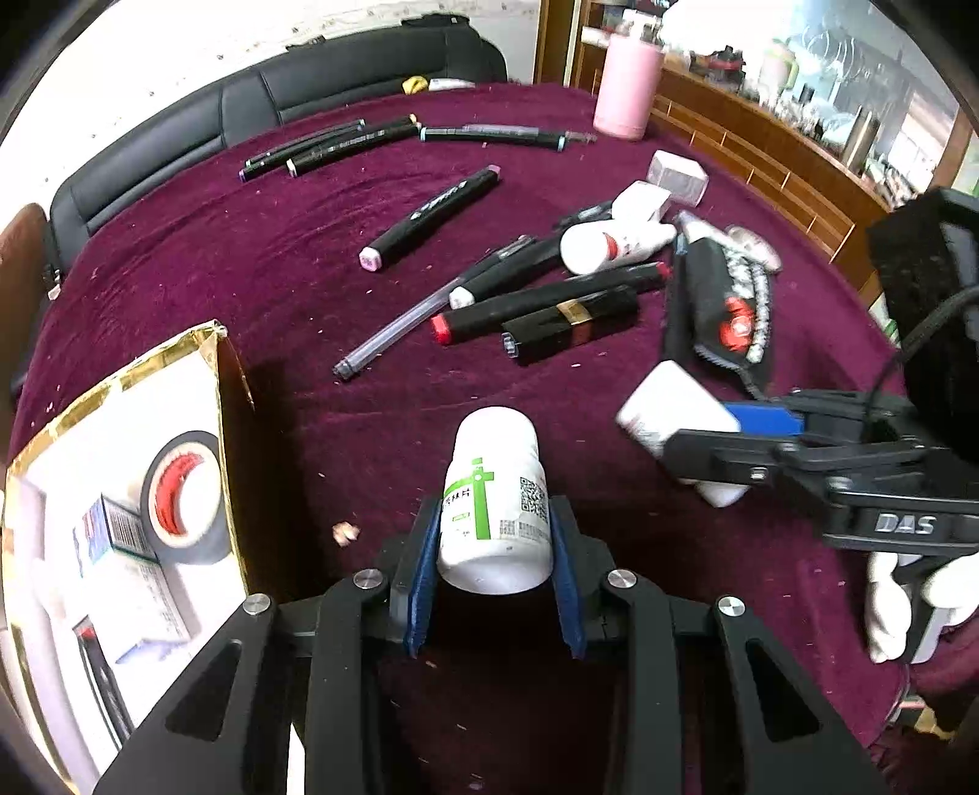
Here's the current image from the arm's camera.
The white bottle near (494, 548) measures 31 mm across.
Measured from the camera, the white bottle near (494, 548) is 92 mm away.
